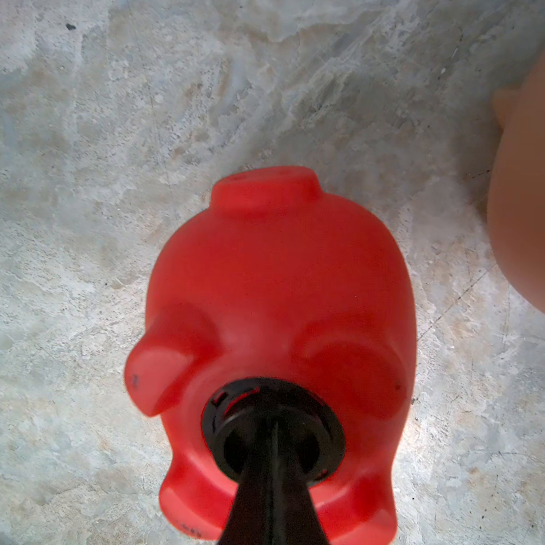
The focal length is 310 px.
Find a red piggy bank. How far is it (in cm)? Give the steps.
Pixel: (280, 294)
Edge pixels: (133, 348), (414, 360)
Apparent size = √((414 − 133)² + (360 − 348)²) = 281 px
Physical size ≈ 8.3 cm
Depth = focal length × physical size / apparent size = 310 × 8.3 / 281 = 9.2 cm
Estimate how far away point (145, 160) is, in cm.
19.3
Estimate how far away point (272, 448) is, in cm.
8.1
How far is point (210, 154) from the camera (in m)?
0.183
